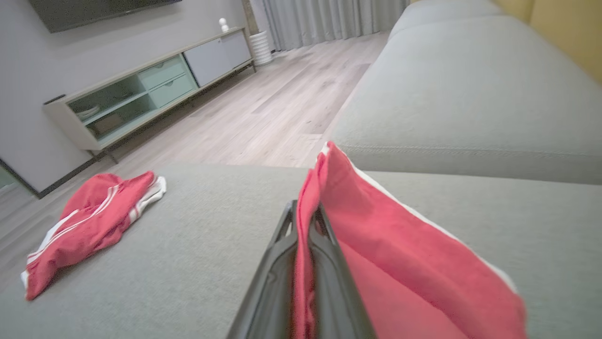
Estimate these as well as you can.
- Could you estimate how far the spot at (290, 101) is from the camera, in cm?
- 178.3 cm
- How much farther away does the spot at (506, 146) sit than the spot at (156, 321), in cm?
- 13.1 cm
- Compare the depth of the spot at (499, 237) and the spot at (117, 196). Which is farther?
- The spot at (117, 196)
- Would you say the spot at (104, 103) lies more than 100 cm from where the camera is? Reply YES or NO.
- YES
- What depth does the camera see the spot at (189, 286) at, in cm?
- 25.9 cm
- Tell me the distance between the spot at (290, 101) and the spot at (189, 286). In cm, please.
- 171.3 cm
